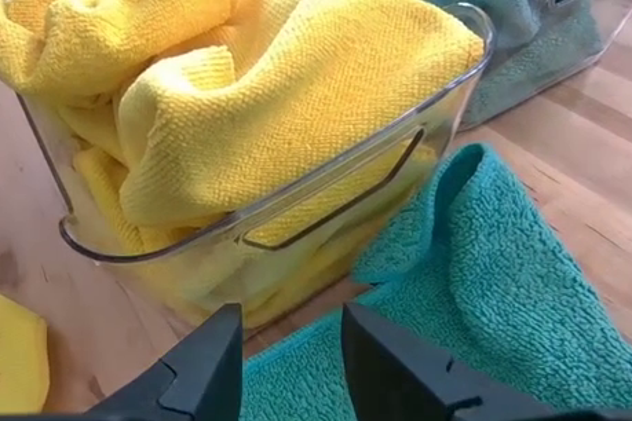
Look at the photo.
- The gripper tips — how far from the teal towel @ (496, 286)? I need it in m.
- 0.120 m from the fingertips.
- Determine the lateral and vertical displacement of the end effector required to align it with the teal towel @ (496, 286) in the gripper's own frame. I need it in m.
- It's 0.090 m right and 0.025 m down.
